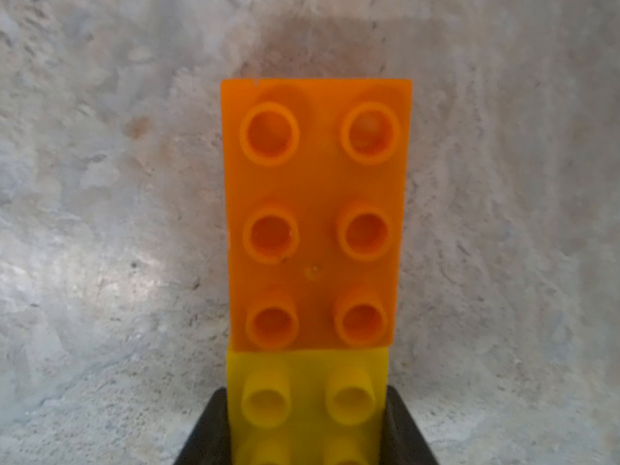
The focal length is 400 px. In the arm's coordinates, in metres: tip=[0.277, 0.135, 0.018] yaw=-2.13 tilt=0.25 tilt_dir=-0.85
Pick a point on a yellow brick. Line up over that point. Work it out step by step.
Yellow brick: at (307, 370)
Going straight down, the gripper lands at: (302, 403)
Gap right in the picture ≈ 0.000 m
Gap up in the picture ≈ 0.019 m
Picture right, in the arm's axes = (cos(yaw), sin(yaw)) = (cos(-2.13), sin(-2.13)) = (-0.531, -0.848)
Picture up, in the arm's axes = (-sin(yaw), cos(yaw)) = (0.848, -0.531)
Move = gap right × picture right + gap up × picture up = 0.000 × (-0.531, -0.848) + 0.019 × (0.848, -0.531) = (0.016, -0.010) m
Target = tip + move = (0.277, 0.135) + (0.016, -0.010) = (0.293, 0.125) m
Length of the move = √(0.016² + (-0.010)²) = 0.019 m
Lined up before moving (within 0.02 m)? 0.019 < 0.02, so yes
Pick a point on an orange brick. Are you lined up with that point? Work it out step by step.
Orange brick: at (316, 206)
Going straight down, the gripper lands at: (302, 403)
Gap right in the picture ≈ 0.001 m
Gap up in the picture ≈ 0.050 m
Picture right, in the arm's axes = (cos(yaw), sin(yaw)) = (cos(-2.13), sin(-2.13)) = (-0.531, -0.848)
Picture up, in the arm's axes = (-sin(yaw), cos(yaw)) = (0.848, -0.531)
Move = gap right × picture right + gap up × picture up = 0.001 × (-0.531, -0.848) + 0.050 × (0.848, -0.531) = (0.042, -0.027) m
Target = tip + move = (0.277, 0.135) + (0.042, -0.027) = (0.319, 0.108) m
Length of the move = √(0.042² + (-0.027)²) = 0.050 m
Lined up (within 0.02 m)? 0.050 ≥ 0.02, so no
